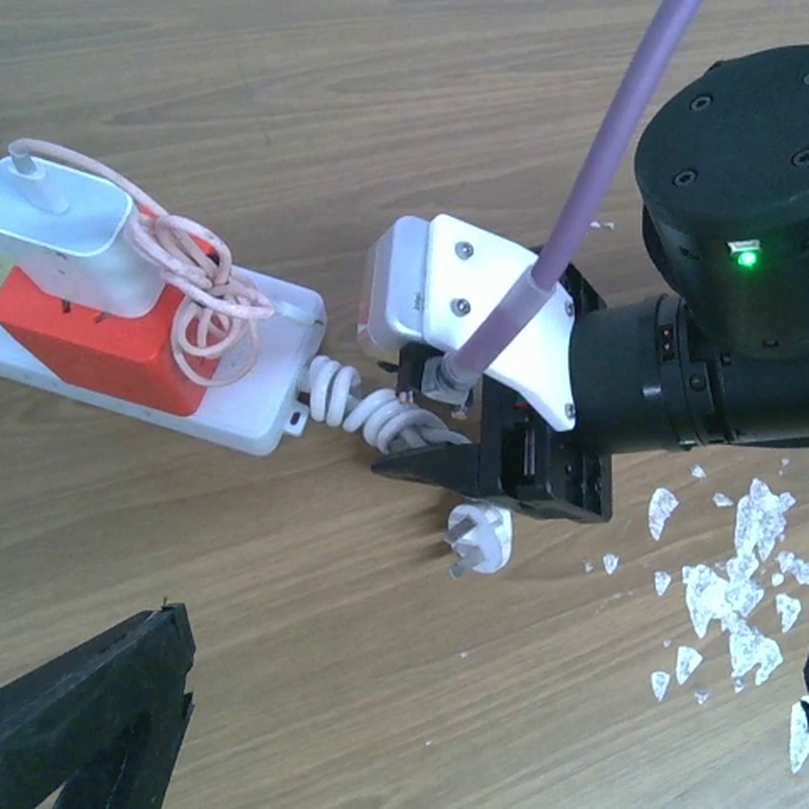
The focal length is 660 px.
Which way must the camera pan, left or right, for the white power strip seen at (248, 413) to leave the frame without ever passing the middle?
right
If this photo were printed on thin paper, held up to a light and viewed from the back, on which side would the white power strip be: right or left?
right
